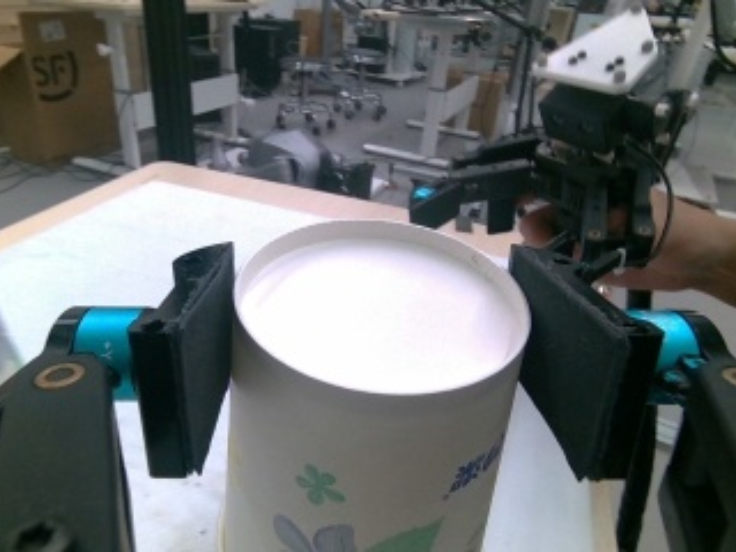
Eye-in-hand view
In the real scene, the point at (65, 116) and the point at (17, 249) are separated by 221.8 cm, point to point.
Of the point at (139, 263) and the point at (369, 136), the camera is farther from the point at (369, 136).
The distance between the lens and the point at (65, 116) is 222.2 cm.
